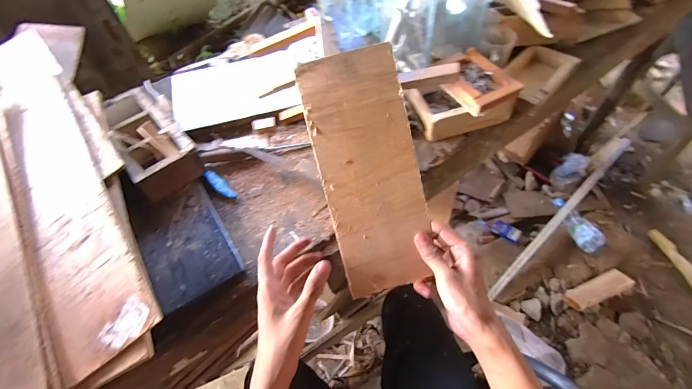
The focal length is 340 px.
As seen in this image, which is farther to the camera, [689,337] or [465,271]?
[689,337]

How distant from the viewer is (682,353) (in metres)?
1.095

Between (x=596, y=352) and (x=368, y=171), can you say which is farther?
(x=596, y=352)

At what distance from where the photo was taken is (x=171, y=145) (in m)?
0.612

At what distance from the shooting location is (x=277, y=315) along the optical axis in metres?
0.366

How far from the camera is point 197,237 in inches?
21.69

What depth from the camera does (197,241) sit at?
54.5cm

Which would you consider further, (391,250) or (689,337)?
(689,337)

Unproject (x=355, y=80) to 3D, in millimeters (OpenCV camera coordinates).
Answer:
(10, -130, 385)

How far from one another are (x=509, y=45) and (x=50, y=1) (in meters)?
2.206

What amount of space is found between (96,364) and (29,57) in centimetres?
72.8

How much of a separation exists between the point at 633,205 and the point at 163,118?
1731 millimetres

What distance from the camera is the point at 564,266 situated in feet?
4.091

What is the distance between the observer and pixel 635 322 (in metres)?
1.144

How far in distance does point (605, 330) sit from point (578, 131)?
2.631 ft

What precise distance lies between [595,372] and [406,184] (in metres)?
1.103

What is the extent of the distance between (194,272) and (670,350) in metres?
1.467

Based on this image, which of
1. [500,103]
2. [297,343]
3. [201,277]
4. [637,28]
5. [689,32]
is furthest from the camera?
[689,32]

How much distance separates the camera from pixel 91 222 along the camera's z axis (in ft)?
1.614

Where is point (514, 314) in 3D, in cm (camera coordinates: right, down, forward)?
(58.2, 41.4, 116.7)

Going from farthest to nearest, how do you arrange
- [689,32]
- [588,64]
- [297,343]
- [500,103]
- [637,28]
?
[689,32] → [637,28] → [588,64] → [500,103] → [297,343]

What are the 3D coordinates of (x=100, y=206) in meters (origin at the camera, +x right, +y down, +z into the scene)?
(-0.373, 0.019, 0.513)

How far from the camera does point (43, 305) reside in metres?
0.445
